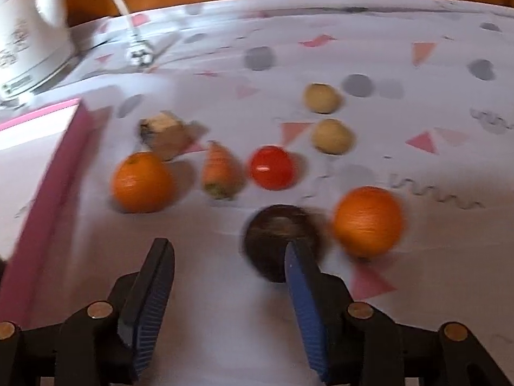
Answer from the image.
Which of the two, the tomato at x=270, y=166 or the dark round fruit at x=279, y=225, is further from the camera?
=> the tomato
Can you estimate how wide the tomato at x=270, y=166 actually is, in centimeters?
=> roughly 3.0 cm
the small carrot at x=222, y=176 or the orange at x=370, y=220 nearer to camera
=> the orange
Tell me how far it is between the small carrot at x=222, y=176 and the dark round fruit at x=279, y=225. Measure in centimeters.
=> roughly 5.7 cm
